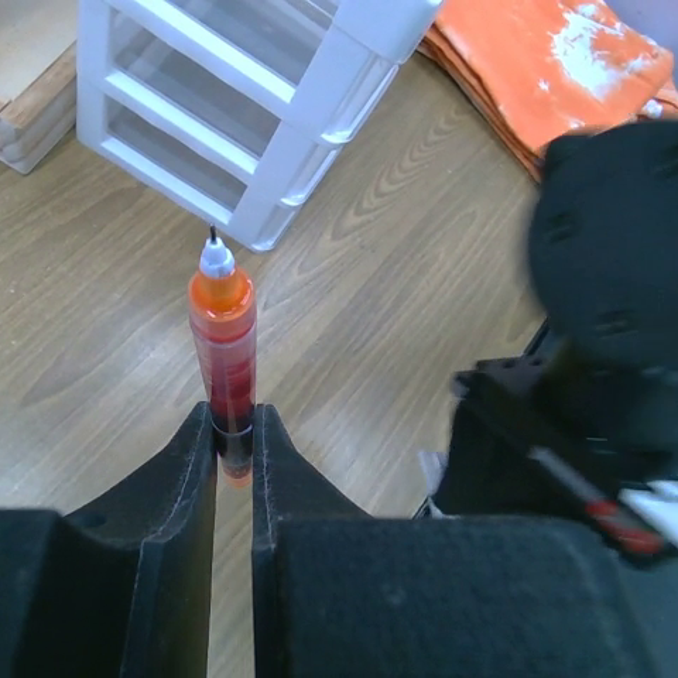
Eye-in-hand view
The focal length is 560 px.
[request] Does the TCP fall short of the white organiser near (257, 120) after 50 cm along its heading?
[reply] Nope
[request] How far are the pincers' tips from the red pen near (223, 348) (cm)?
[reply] 6.1 cm
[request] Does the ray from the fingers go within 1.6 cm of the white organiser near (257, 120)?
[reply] Nope
